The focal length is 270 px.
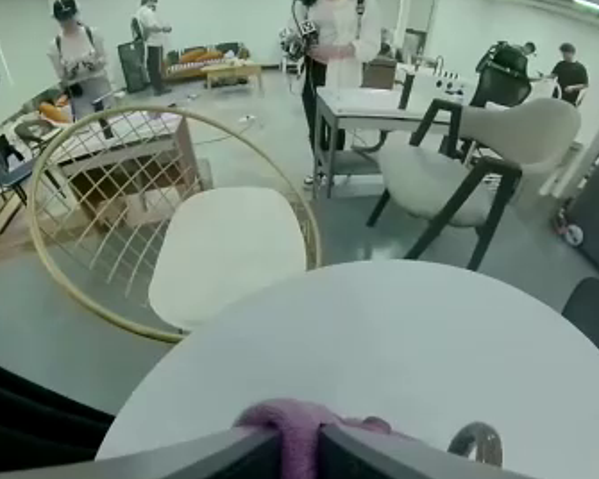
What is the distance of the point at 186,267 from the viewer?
1.695 feet

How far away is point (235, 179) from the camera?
218.6 centimetres

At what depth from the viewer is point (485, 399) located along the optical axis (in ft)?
0.54

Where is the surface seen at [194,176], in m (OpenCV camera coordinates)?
(-0.591, -0.370, 1.495)

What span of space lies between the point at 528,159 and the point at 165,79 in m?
6.07

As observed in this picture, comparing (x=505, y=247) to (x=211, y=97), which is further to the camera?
(x=211, y=97)

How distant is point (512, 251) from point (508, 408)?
58.43 inches

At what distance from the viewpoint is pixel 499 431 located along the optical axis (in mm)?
144

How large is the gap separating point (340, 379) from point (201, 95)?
515.5 cm

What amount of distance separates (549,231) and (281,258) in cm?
187.2

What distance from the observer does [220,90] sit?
448.0cm

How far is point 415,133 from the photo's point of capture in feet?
3.28

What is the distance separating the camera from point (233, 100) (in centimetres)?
391.8

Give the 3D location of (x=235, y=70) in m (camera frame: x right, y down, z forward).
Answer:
(-1.096, -2.959, 4.431)

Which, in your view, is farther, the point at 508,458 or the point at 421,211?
the point at 421,211

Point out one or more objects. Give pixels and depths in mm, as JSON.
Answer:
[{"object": "round table", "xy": [447, 342], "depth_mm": 203}]

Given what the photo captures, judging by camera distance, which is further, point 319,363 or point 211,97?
point 211,97

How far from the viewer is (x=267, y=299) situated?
0.24 metres
